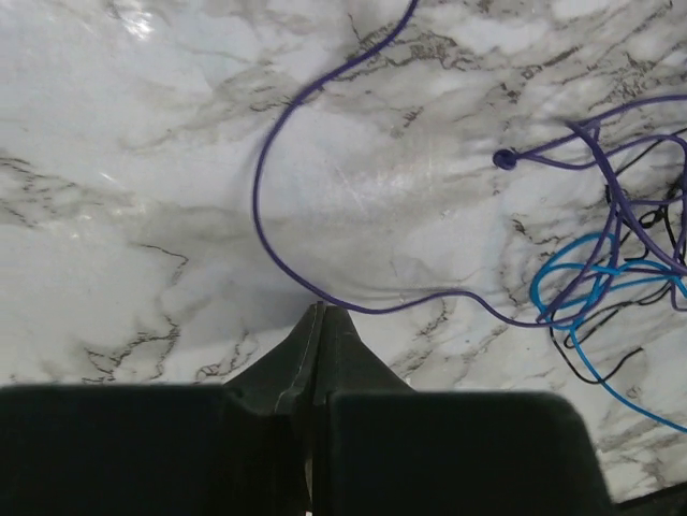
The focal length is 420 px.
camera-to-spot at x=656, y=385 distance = 0.24 m
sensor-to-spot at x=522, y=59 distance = 0.13 m
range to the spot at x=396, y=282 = 0.16 m
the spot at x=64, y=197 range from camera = 0.12 m
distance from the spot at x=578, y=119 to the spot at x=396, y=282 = 0.09 m
